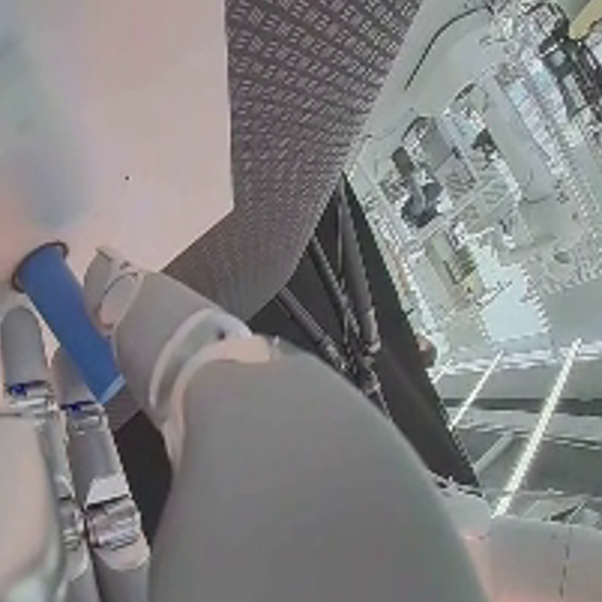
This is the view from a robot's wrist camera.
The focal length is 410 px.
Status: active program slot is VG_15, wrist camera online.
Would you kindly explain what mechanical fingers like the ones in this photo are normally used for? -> Mechanical fingers like these are normally used for grasping and manipulating objects.
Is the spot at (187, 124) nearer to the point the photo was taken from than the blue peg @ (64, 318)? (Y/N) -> N
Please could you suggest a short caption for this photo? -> A robotic hand at work beside a pale panel in a bright, equipment-filled space.
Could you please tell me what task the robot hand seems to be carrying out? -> The robot hand seems to be handling a blue cylindrical piece at a hole in a pale panel, perhaps inserting it or pulling it out.
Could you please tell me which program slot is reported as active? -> The active program slot is VG_15.
